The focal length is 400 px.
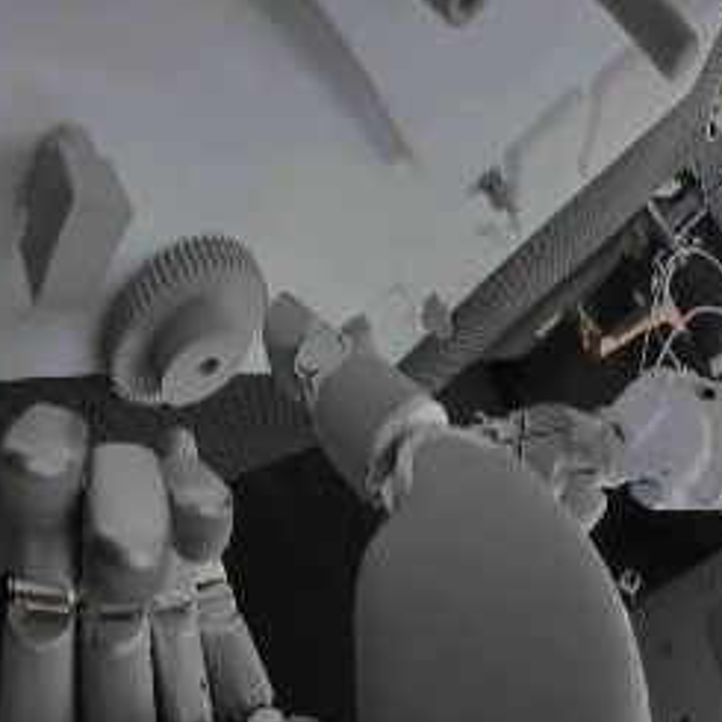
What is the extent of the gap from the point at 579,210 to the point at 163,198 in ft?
1.403

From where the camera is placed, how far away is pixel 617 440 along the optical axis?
312 mm

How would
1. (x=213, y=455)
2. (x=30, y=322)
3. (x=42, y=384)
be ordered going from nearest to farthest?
(x=30, y=322)
(x=42, y=384)
(x=213, y=455)

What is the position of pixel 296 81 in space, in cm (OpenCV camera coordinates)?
(-1.4, -6.0, 9.9)

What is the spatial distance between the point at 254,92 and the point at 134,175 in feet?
0.111

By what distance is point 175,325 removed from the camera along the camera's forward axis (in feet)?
0.364

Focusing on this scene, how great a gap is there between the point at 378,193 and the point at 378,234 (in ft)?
0.088

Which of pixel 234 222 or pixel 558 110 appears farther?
pixel 558 110

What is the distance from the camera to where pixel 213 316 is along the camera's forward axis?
117 mm

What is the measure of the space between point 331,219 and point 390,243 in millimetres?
53

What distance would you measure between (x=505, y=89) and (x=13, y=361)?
0.647 ft

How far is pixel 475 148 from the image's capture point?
0.180 m

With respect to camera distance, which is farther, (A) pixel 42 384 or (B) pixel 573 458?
(B) pixel 573 458

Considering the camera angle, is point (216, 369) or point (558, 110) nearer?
point (216, 369)

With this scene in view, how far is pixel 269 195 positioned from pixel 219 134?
0.030 m

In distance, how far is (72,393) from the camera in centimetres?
12.5

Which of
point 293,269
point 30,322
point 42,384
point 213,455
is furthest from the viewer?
point 213,455

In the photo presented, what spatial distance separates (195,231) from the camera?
0.113 m

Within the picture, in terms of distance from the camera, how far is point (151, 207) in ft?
0.314

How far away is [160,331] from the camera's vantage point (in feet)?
0.365

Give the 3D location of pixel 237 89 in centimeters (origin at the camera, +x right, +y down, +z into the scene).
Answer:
(-2.7, -5.5, 8.9)

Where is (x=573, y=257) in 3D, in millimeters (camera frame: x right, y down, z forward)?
(336, -144, 603)

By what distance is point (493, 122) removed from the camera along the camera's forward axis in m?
0.172
